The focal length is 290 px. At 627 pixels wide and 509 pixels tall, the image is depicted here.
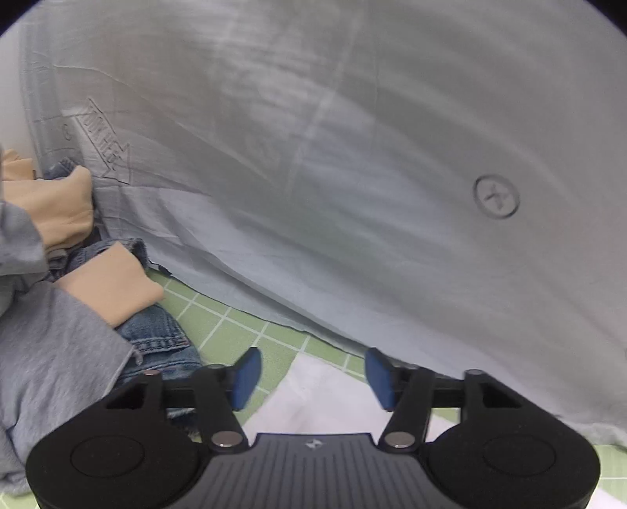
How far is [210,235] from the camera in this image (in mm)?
260

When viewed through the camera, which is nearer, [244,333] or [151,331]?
[151,331]

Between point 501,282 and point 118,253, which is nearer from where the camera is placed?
point 501,282

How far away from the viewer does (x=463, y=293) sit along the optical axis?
0.187 m

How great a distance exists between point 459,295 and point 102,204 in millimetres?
398

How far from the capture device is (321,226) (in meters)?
0.205

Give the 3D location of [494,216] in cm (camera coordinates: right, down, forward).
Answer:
(10.9, -3.9, 14.4)

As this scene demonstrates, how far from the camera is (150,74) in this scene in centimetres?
17.2

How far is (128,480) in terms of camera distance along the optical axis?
4.0cm

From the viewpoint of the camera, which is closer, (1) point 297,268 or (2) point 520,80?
(2) point 520,80

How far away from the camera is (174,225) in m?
0.274

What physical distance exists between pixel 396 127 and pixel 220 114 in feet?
0.393

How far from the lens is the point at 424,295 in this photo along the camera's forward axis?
203 mm

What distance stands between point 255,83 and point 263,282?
161 mm

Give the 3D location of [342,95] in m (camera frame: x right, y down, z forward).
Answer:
(0.019, -0.103, 0.137)

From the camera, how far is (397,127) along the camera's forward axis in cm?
13.8

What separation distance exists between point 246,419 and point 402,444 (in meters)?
0.163

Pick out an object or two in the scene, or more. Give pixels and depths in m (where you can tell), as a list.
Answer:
- grey garment (51, 353)
- grey sheet (353, 176): 0.169 m
- green grid mat (231, 333): 0.245 m
- white garment (320, 396): 0.214 m
